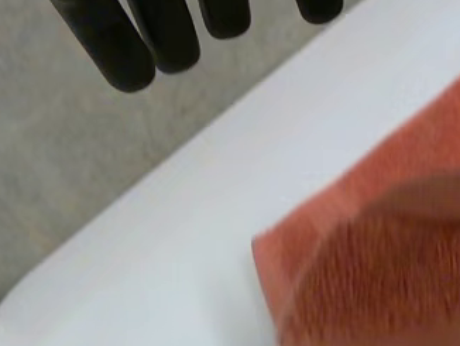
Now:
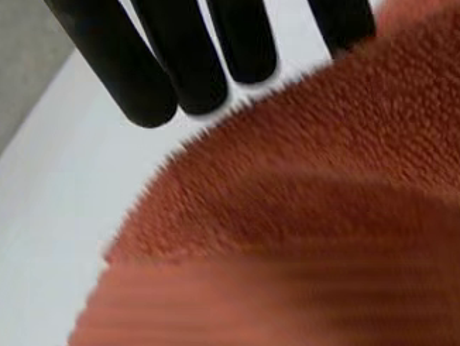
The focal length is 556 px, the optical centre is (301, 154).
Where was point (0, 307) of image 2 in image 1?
[242, 227]
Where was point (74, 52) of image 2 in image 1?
[336, 23]
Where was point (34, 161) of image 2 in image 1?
[286, 109]
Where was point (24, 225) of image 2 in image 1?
[272, 163]
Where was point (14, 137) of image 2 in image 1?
[262, 82]
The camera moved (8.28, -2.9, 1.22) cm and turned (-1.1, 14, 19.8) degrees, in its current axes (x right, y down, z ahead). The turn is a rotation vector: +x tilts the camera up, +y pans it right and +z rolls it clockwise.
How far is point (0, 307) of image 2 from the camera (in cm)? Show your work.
In image 1: (242, 227)
Lens distortion: small
Corrected for the turn = (242, 227) rotated by (1.1, -14, -19.8) degrees = (130, 260)
Disparity in x = 130 − 0 = 130 px
Pixels from centre = 130 − 301 = -171 px
Depth = (focal length × move right − pixels from centre × move ahead) ÷ disparity = (556 × 8.28 − (-171) × 1.22) ÷ 130 = (4603.68 − (-208.62)) ÷ 130 = 4812.3 ÷ 130 = 37.0 cm
